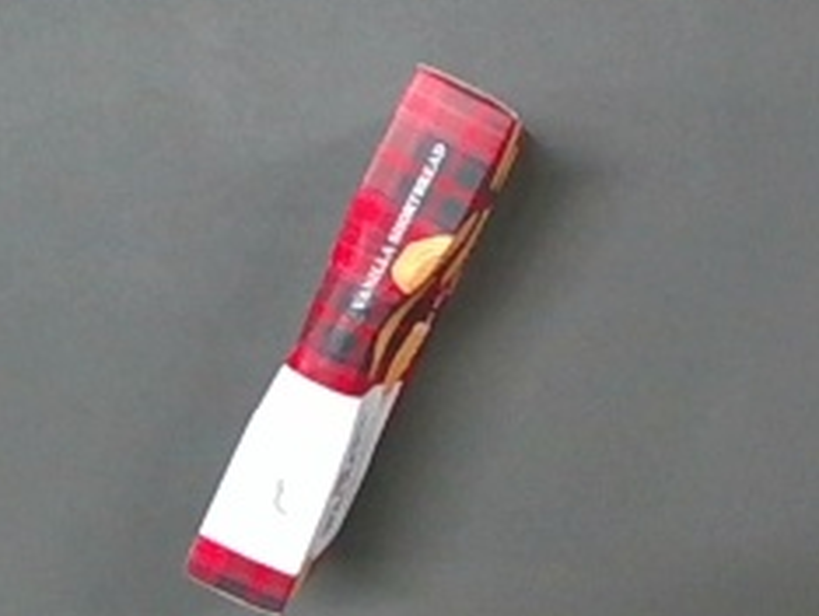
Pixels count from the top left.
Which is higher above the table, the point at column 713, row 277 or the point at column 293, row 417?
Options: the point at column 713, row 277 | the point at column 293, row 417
the point at column 293, row 417
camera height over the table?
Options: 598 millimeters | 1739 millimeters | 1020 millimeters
598 millimeters
